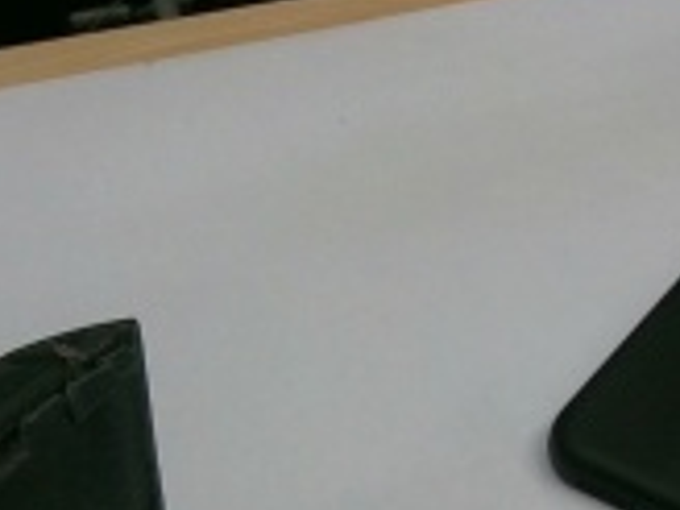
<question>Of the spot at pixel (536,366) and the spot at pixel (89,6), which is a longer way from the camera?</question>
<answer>It's the spot at pixel (89,6).</answer>
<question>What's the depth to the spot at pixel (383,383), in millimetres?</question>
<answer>It's 224 mm away.</answer>
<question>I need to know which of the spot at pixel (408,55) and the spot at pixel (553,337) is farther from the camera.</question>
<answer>The spot at pixel (408,55) sits farther back.</answer>
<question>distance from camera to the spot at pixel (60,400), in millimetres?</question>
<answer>Close to 78 mm.</answer>
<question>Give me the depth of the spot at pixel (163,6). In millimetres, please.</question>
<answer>About 1712 mm.</answer>
